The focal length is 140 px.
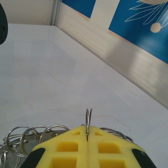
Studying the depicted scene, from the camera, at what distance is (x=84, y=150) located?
2.46 inches

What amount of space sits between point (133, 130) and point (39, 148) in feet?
1.15

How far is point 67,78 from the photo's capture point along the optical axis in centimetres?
45.6

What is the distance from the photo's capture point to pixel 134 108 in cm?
44.0

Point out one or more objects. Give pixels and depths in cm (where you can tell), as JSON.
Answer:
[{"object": "table", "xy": [44, 70], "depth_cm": 45.5}, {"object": "keyring", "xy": [87, 115]}]

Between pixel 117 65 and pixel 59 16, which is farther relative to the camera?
pixel 59 16

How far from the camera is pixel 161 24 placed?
1.562 feet

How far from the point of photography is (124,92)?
1.625 feet

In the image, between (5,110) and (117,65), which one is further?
(117,65)

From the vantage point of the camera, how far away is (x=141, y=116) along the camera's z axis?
1.380 ft

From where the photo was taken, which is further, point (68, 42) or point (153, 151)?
point (68, 42)

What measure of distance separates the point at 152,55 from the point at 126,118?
0.28 m

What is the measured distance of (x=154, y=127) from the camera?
396 millimetres

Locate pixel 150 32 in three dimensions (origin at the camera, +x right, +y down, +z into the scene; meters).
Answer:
(0.248, -0.191, 0.506)

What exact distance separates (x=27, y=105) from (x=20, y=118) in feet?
0.12

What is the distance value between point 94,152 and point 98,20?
679 mm

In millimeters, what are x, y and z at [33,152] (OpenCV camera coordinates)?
(-23, 31, 61)

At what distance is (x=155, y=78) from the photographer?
528mm
